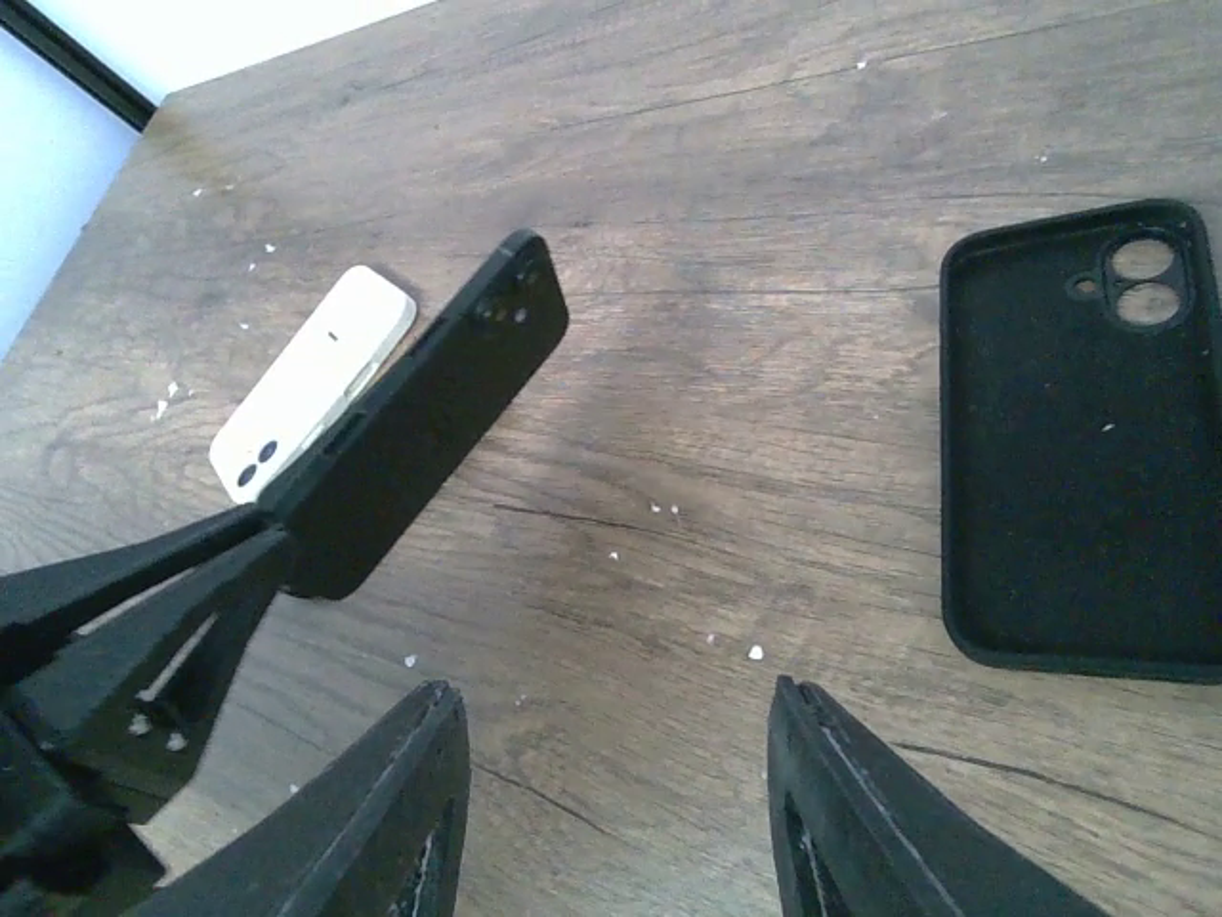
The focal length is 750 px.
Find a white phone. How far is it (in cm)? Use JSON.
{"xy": [354, 329], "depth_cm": 42.9}
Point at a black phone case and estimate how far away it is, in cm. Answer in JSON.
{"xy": [1079, 415], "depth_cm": 22.9}
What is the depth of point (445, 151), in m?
0.487
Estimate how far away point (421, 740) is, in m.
0.075
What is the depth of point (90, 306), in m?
0.682
